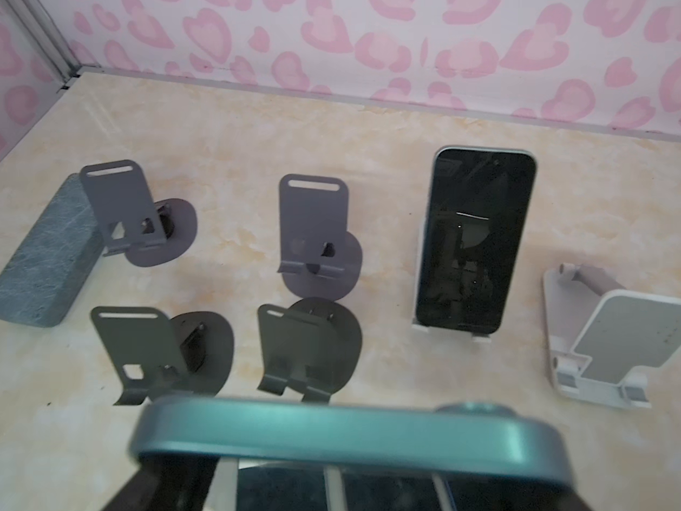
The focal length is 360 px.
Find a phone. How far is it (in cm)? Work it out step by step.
Location: (480, 195)
Endpoints: (459, 330), (487, 148)
Span in pixels = √((487 − 459)² + (330 − 148)²) = 184 px
Physical span ≈ 14.4 cm
Distance = focal length × physical span ÷ span in pixels = 360 × 14.4 ÷ 184 = 28.2 cm
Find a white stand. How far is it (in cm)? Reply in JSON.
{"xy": [617, 331], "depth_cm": 25.6}
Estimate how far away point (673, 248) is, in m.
0.362
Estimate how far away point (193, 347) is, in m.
0.335
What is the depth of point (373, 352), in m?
0.329
